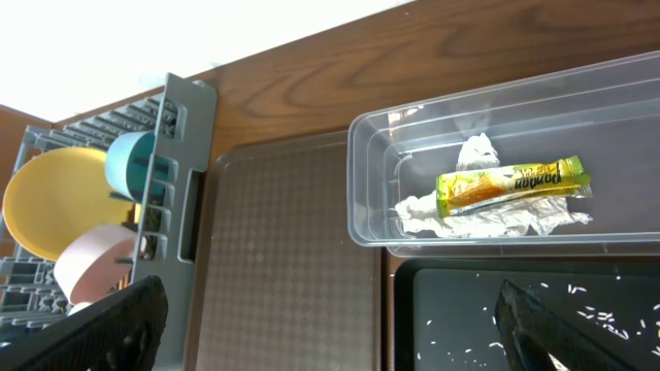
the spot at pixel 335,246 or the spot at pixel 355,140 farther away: spot at pixel 335,246
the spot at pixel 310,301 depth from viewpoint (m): 0.42
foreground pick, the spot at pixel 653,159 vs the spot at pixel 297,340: spot at pixel 653,159
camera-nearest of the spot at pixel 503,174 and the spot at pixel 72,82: spot at pixel 503,174
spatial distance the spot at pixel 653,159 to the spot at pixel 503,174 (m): 0.12
